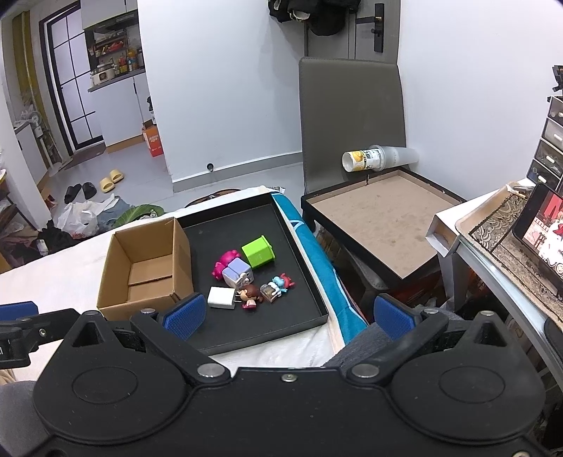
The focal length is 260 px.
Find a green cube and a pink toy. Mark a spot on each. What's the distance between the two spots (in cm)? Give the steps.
Green cube: at (258, 252), depth: about 49.3 cm
Pink toy: at (221, 264), depth: about 50.1 cm
Difference in the image plane: about 7.9 cm
Depth difference = 50.1 - 49.3 = 0.8 cm
Straight-line distance = sqrt(difference in the image plane^2 + depth difference^2) = sqrt(7.9^2 + 0.8^2) = 7.9 cm
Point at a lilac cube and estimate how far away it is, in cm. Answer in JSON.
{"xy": [239, 275], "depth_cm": 46.2}
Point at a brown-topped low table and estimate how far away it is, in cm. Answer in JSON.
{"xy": [383, 218], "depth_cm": 65.4}
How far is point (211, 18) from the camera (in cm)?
100.2
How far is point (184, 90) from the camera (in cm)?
123.7
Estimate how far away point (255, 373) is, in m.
0.056
